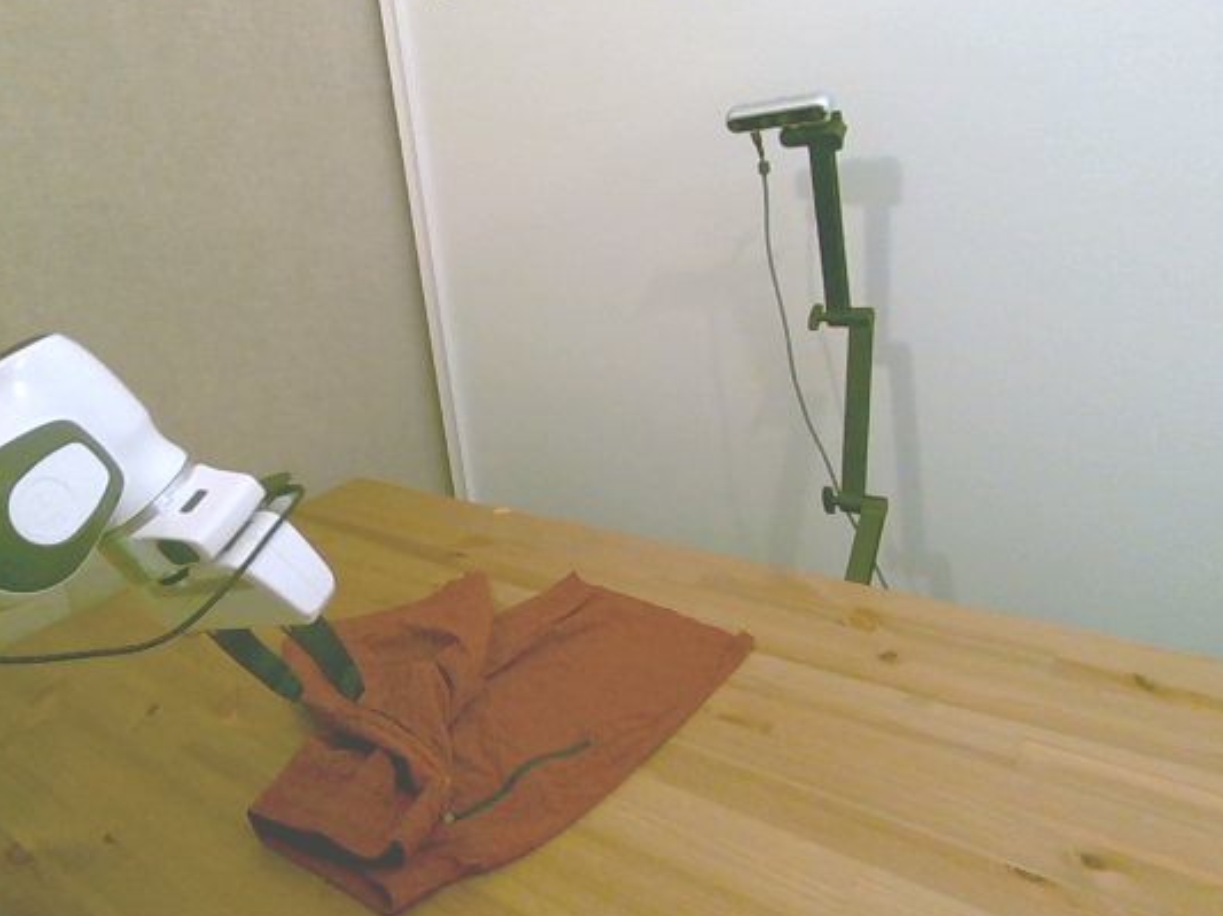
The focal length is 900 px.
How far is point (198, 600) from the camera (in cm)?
65.7
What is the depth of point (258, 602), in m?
0.611
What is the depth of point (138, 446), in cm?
59.0
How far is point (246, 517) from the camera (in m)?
0.585
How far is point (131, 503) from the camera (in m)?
0.585
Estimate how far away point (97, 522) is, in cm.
53.1
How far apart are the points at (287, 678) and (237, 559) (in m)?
0.190
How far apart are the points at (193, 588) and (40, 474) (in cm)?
17.7
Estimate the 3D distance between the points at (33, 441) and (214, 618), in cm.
21.0
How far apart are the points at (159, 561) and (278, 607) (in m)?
0.083
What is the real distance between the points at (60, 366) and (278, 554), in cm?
18.0
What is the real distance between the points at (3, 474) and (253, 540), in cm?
15.3
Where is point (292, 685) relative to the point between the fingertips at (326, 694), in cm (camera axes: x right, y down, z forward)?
-3.1, -0.1, 1.8
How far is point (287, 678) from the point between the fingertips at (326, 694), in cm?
3.8
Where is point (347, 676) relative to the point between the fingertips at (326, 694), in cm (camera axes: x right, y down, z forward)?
2.2, -2.7, -3.8
